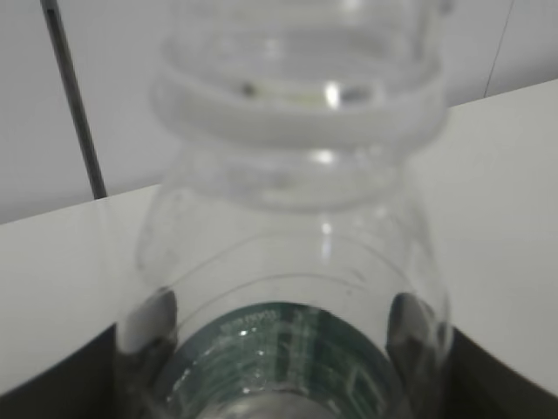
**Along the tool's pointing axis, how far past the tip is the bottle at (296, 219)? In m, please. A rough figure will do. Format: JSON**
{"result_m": 0.17}

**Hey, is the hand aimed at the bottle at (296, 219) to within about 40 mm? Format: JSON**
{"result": false}

